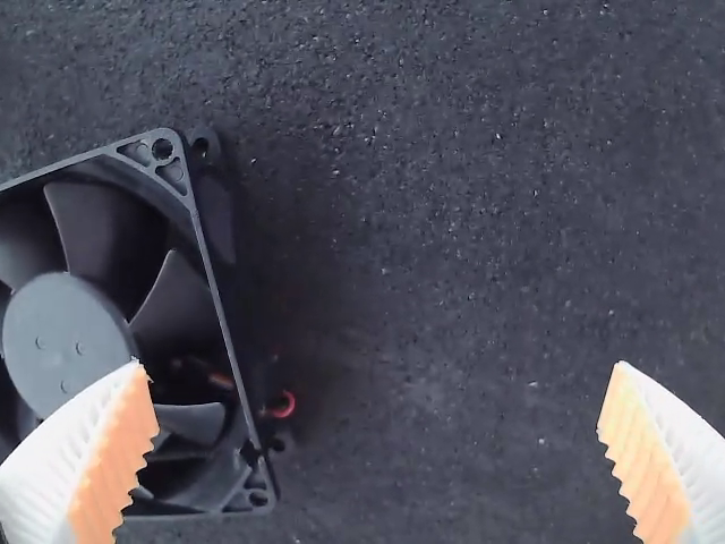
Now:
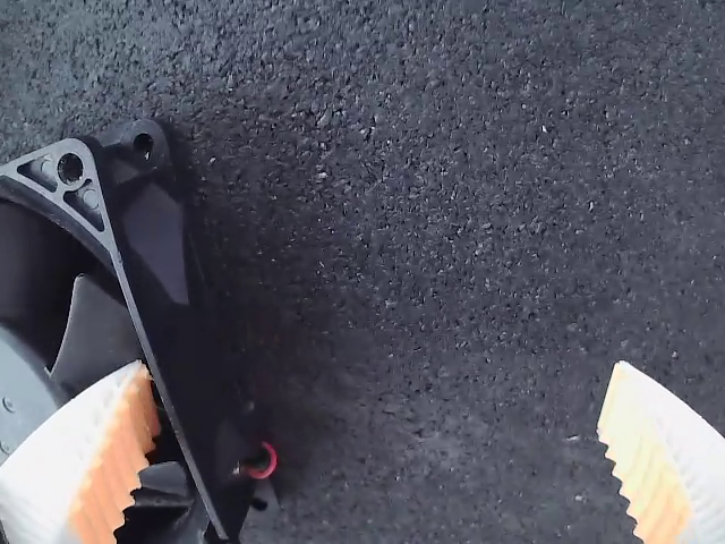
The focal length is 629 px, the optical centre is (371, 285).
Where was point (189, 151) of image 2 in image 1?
[235, 153]
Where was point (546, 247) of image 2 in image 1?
[502, 225]
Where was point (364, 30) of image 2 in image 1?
[367, 64]
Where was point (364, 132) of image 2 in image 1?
[367, 139]
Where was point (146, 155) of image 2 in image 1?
[203, 154]
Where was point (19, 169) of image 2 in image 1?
[118, 149]
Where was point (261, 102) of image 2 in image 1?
[291, 117]
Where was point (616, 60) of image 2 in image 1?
[552, 83]
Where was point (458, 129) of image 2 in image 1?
[435, 137]
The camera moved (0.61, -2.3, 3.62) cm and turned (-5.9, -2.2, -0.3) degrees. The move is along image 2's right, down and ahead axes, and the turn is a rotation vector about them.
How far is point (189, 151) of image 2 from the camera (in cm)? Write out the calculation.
Match in image 1: (235, 153)
Lens distortion: too large to triangulate
Depth by eye ≈ 11.0 cm
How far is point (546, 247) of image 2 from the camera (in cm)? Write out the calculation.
Match in image 1: (502, 225)
Lens distortion: too large to triangulate
Depth by eye ≈ 11.2 cm
